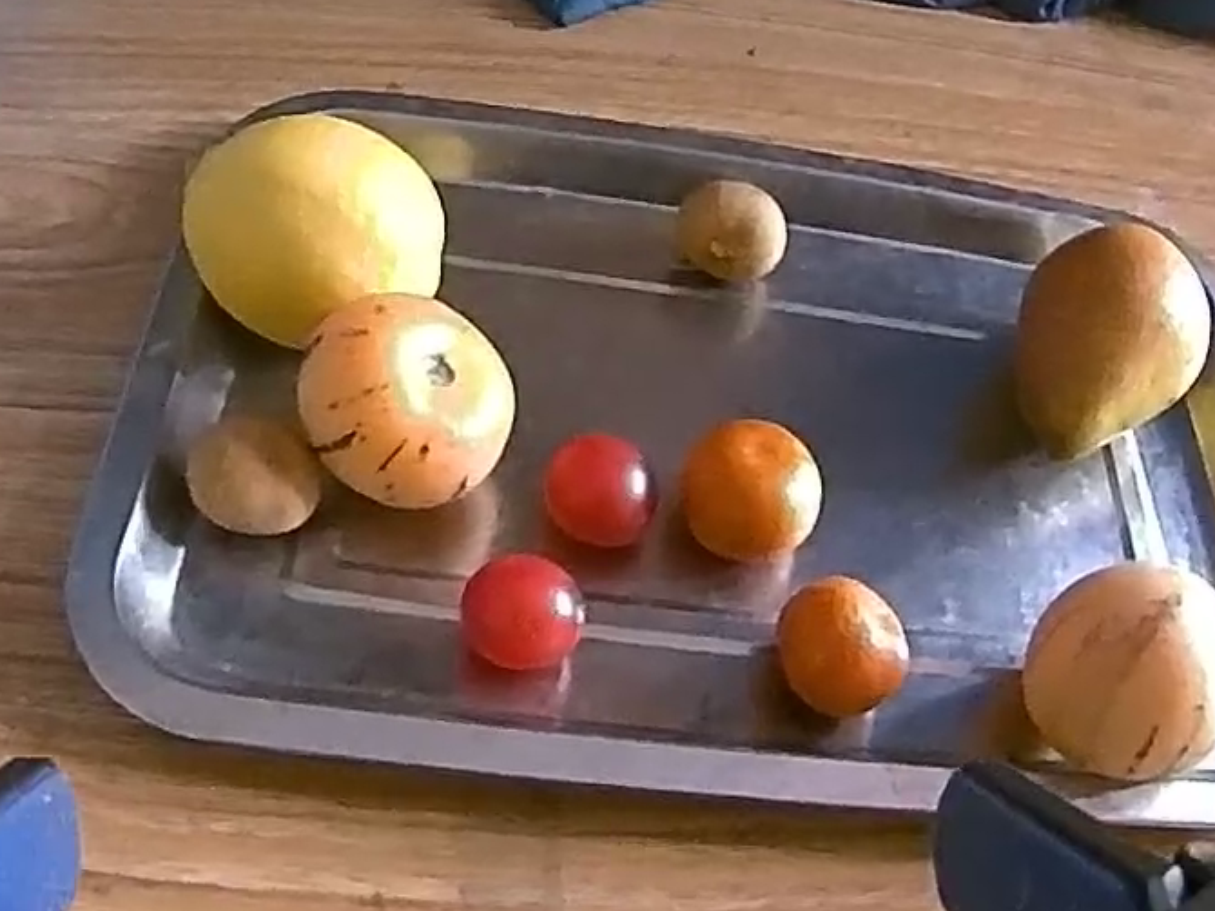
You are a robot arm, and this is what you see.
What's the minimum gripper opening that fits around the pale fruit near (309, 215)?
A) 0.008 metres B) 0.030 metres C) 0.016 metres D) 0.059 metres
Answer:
D
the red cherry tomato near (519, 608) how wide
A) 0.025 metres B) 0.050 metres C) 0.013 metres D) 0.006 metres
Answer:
A
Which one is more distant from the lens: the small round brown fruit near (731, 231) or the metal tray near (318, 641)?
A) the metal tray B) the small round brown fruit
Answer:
B
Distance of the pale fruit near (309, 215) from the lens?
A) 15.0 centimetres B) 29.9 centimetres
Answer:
B
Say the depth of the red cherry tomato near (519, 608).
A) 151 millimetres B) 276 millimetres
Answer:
B
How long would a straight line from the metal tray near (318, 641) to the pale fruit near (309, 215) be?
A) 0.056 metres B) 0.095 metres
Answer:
B
